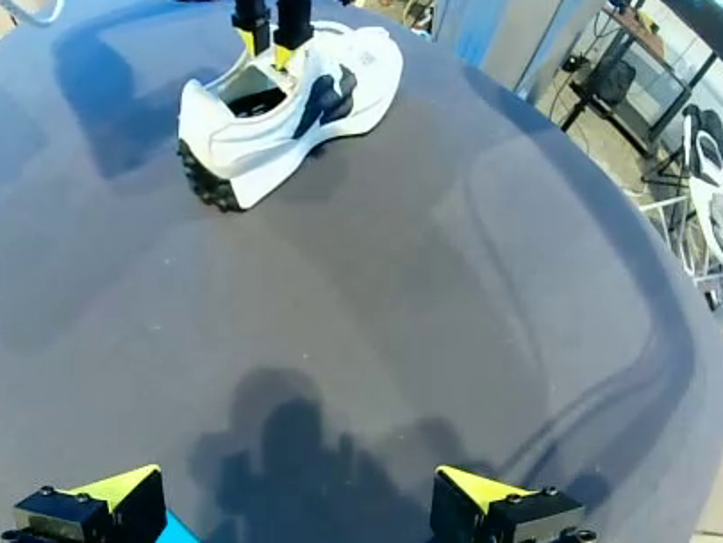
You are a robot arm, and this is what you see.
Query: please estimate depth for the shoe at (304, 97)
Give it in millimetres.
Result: 292 mm.
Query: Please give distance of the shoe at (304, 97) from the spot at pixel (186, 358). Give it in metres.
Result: 0.237 m.
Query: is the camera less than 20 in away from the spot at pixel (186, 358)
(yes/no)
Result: Yes.
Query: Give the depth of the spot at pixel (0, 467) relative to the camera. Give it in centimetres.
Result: 19.4 cm.
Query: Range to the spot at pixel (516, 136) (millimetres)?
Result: 438 mm.
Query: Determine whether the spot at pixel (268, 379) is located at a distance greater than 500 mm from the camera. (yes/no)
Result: No.
